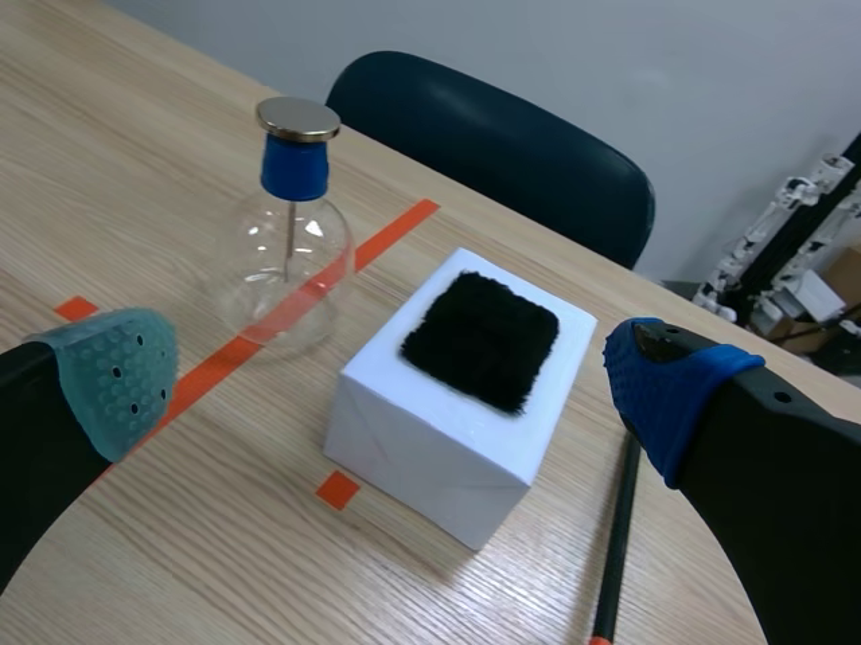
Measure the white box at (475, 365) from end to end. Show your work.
True size: about 16.2 cm
Opposite edges: (392, 496), (529, 283)
Size in the image = sqrt((529 - 392)^2 + (496 - 283)^2) = 253 px
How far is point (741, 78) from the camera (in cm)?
128.4
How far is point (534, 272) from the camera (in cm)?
52.0
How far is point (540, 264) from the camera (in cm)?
53.4
